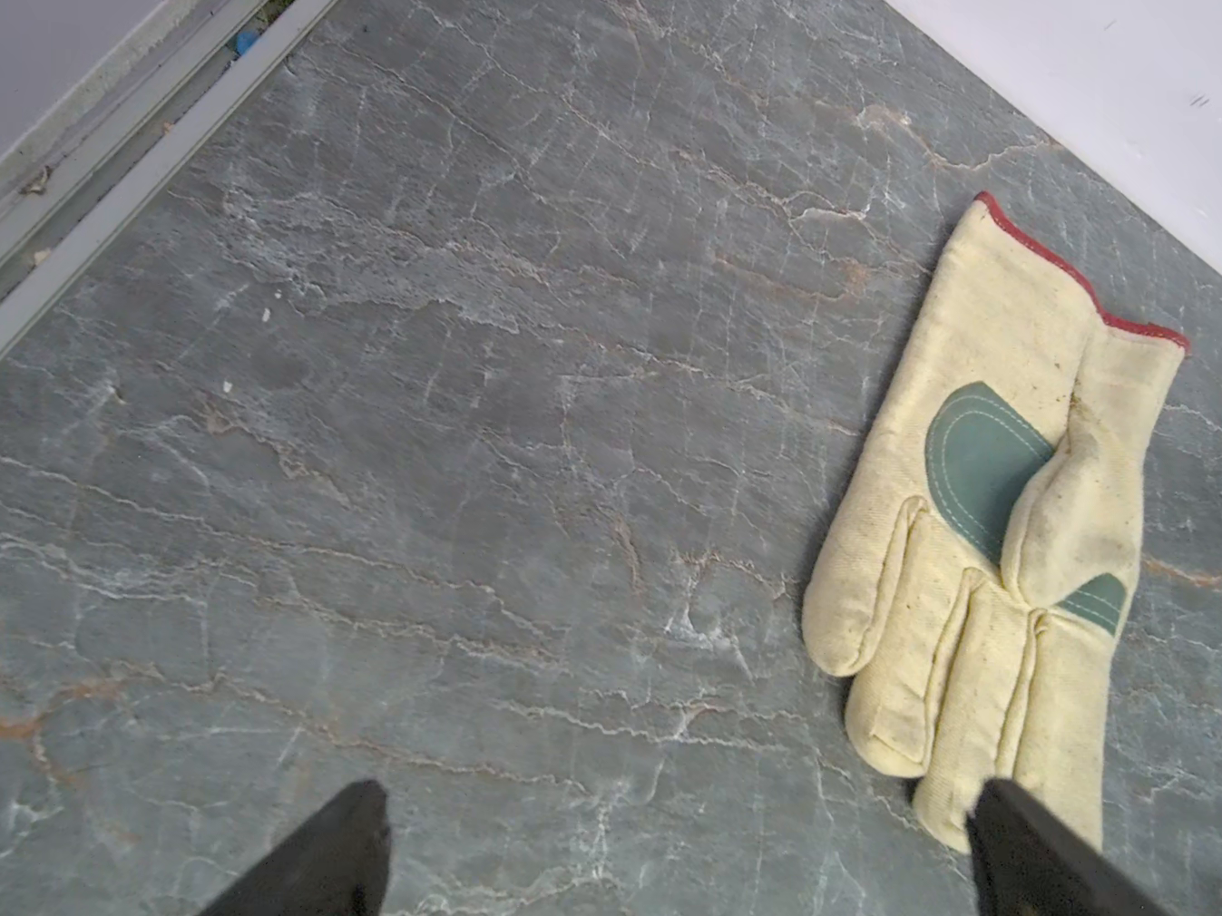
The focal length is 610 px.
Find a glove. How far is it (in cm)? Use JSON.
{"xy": [972, 584], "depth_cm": 23.8}
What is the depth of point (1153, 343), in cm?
29.5
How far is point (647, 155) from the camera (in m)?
0.250
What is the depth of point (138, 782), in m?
0.156
